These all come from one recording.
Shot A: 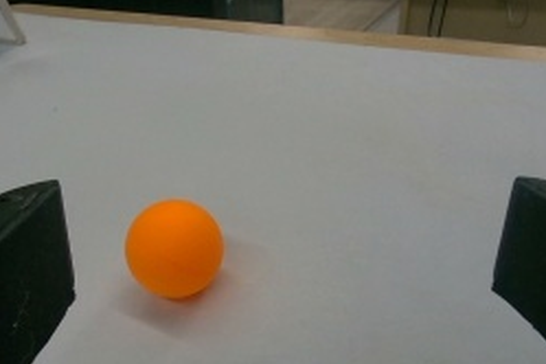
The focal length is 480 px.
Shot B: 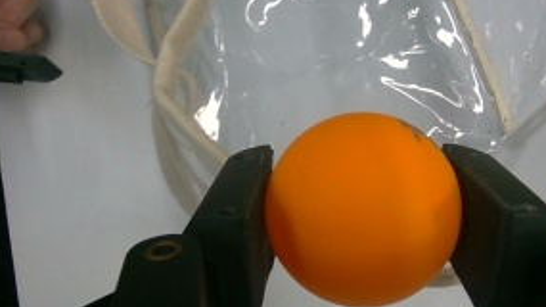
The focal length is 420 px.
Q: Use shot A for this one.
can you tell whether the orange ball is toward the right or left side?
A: left
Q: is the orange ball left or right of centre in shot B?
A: right
